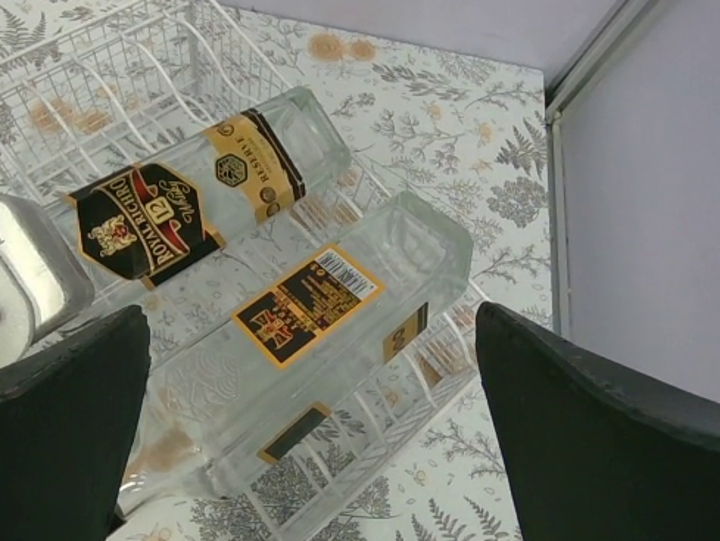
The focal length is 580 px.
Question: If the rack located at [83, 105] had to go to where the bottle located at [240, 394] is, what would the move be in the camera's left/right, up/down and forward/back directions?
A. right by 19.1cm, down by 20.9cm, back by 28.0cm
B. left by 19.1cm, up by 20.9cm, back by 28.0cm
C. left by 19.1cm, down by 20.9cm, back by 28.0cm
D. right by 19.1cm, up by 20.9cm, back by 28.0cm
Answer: A

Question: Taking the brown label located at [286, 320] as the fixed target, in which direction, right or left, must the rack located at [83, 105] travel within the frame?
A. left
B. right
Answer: B

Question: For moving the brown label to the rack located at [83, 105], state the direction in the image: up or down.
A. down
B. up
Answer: B

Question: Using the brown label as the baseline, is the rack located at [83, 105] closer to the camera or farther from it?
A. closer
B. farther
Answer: B

